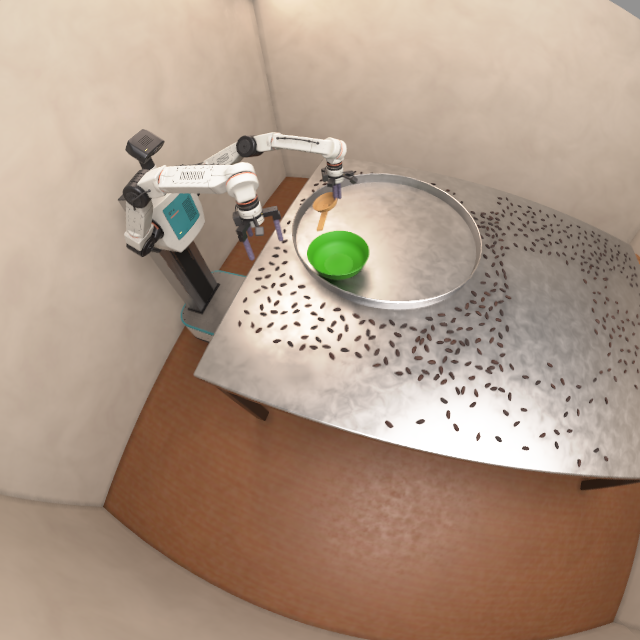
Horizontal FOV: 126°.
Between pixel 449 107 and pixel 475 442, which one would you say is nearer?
pixel 475 442

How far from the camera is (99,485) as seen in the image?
4.593 feet

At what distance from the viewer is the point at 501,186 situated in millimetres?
2254

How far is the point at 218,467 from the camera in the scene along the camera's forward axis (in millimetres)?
1586

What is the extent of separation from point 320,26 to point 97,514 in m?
4.026

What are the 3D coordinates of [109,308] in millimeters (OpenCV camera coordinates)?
(-1234, -67, 1405)

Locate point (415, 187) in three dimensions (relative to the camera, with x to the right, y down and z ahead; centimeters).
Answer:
(55.8, -77.4, 152.4)

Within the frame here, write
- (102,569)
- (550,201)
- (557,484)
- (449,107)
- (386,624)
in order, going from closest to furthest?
(102,569) → (386,624) → (557,484) → (449,107) → (550,201)

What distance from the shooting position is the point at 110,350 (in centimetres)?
146.5

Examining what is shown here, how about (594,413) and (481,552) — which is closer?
(594,413)

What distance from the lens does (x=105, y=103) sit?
0.909 metres

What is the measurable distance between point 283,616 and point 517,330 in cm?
197.3

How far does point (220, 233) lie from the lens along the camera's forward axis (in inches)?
90.44

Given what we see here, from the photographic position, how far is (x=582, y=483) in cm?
118.8

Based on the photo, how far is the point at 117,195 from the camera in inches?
48.87

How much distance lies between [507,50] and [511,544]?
3.411 m

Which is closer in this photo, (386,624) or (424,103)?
(386,624)

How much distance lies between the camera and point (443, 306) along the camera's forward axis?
1.115 metres

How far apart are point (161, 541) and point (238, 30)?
3.784 metres

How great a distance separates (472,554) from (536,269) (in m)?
1.642

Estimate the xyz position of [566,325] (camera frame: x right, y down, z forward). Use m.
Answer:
(1.128, 0.025, 1.003)

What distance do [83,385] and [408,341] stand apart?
175.0cm

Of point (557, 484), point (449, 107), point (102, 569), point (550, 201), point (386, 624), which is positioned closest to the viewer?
point (102, 569)
